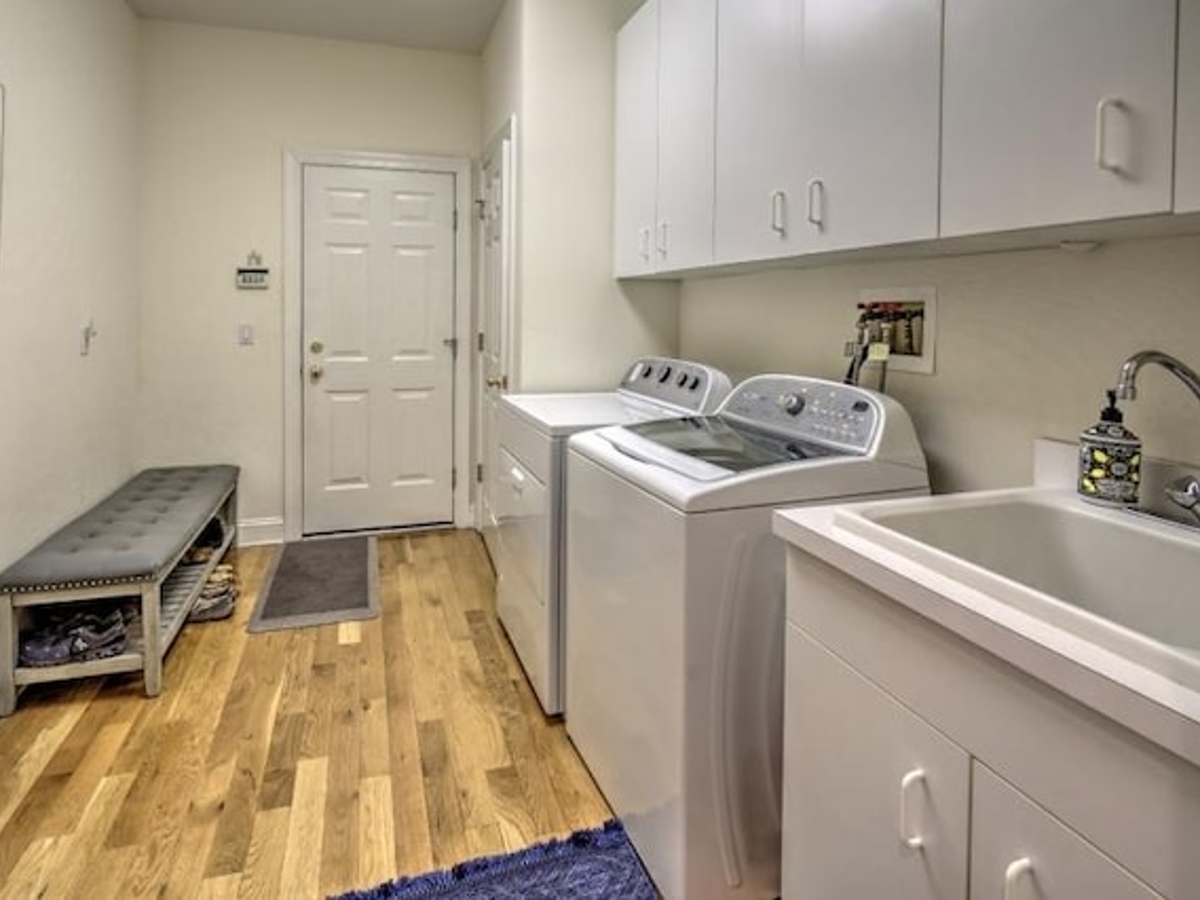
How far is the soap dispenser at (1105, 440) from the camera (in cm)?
122.8
